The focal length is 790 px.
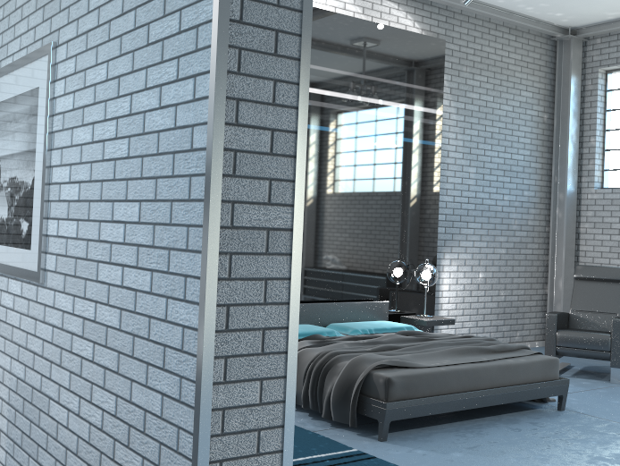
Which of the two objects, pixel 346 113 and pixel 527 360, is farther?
pixel 346 113

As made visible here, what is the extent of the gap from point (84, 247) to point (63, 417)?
0.67 m

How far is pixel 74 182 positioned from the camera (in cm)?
313

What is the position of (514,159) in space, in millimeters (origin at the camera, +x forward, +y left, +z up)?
(9492, -2485, 891)

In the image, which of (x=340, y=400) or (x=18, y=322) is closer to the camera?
(x=18, y=322)

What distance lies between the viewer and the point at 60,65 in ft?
10.9

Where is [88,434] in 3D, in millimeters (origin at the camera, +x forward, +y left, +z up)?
(2896, 784, -714)

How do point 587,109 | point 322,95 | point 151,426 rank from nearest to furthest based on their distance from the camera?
point 151,426 < point 322,95 < point 587,109

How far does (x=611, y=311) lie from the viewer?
8.06 m

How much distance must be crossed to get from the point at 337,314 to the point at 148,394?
5.26m

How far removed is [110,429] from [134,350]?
338 mm

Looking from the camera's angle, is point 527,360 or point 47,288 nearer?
point 47,288

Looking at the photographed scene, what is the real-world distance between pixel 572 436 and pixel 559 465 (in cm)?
78

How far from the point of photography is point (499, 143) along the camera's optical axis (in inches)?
368

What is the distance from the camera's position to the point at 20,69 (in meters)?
3.76

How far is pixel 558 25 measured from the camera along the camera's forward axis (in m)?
9.52

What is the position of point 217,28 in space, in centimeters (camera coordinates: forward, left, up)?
(218, 25, 56)

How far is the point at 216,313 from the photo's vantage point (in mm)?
2212

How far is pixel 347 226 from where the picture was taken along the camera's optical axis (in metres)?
7.90

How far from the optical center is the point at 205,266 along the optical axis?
7.19ft

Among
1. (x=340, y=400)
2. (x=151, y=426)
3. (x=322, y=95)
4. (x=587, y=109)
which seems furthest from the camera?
(x=587, y=109)

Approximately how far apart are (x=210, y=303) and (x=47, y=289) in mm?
1412

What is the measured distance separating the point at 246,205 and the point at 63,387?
1.35 meters
